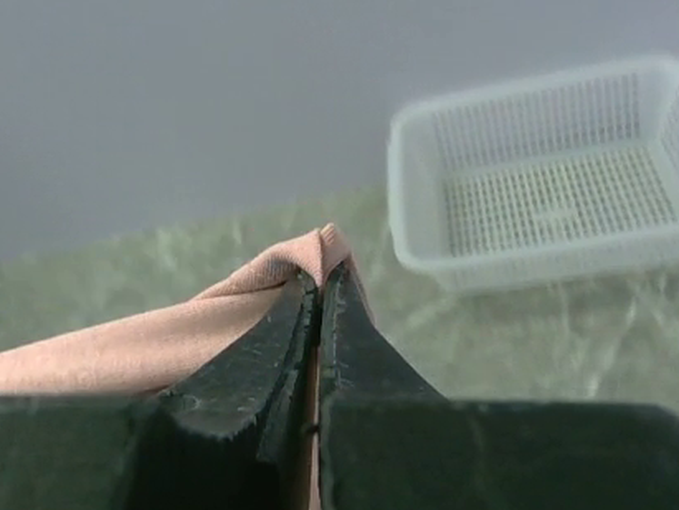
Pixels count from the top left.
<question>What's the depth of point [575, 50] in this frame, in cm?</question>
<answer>Roughly 74.4 cm.</answer>
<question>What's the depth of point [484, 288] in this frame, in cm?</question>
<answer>Roughly 72.9 cm.</answer>
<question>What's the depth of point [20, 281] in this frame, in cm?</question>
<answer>Roughly 98.8 cm.</answer>
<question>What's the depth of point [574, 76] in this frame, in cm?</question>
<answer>Roughly 75.7 cm.</answer>
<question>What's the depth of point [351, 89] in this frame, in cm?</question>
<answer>Roughly 78.9 cm.</answer>
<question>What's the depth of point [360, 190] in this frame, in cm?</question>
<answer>Roughly 89.4 cm.</answer>
